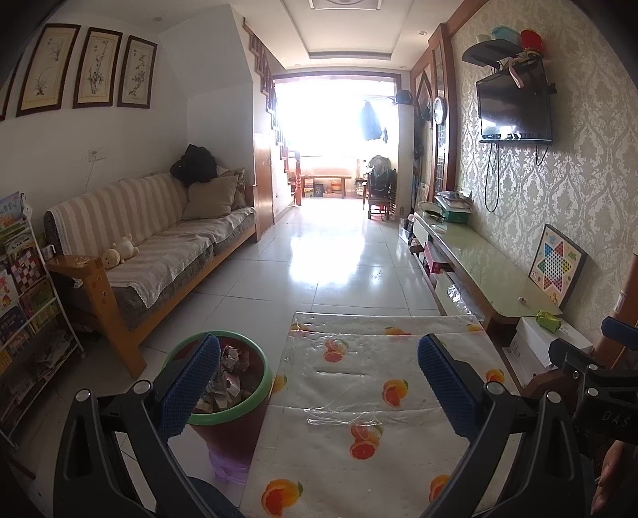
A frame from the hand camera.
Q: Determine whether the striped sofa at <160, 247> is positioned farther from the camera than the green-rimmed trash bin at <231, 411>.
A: Yep
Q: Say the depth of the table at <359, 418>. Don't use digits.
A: Thirty-seven centimetres
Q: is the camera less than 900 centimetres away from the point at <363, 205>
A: Yep
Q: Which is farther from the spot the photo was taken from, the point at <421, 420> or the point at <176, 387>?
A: The point at <421, 420>
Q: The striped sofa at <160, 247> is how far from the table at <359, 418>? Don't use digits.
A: One hundred forty-six centimetres
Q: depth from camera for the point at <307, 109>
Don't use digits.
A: Three hundred sixty-seven centimetres
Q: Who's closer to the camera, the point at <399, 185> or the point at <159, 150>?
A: The point at <159, 150>
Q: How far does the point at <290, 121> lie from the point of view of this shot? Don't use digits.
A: Three hundred fifty-three centimetres
